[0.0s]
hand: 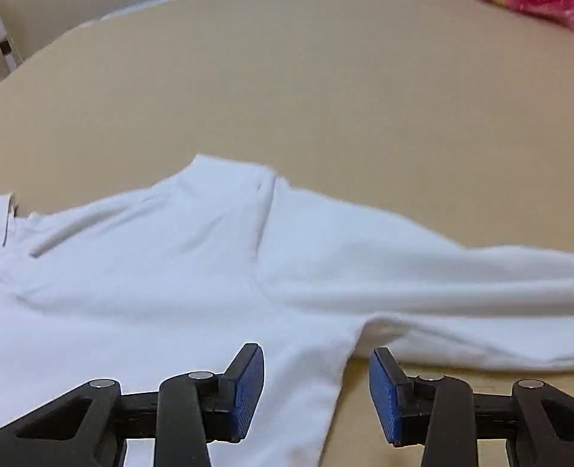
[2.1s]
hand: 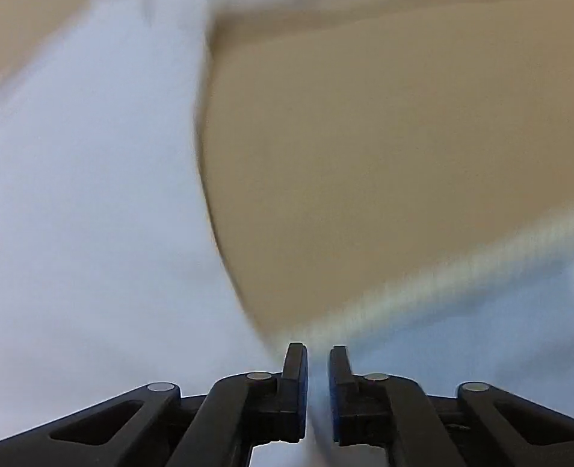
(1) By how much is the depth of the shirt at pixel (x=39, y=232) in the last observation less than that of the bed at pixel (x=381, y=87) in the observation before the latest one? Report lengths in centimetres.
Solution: 23.4 cm
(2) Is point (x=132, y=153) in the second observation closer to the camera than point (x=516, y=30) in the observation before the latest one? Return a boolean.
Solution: true
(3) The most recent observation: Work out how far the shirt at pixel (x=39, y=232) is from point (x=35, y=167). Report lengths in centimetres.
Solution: 7.2 cm
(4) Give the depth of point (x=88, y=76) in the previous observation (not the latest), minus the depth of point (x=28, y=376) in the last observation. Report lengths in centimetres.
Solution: 54.0 cm
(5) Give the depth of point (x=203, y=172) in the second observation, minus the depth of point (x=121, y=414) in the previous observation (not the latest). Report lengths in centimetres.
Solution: 18.6 cm
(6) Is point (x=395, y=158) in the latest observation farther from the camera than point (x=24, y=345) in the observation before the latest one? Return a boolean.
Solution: false
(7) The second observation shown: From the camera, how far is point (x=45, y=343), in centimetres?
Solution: 23.6 cm
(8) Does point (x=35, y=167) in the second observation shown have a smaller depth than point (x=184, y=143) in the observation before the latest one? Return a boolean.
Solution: true
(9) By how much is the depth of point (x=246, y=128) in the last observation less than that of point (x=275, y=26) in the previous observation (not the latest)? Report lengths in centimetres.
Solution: 49.6 cm
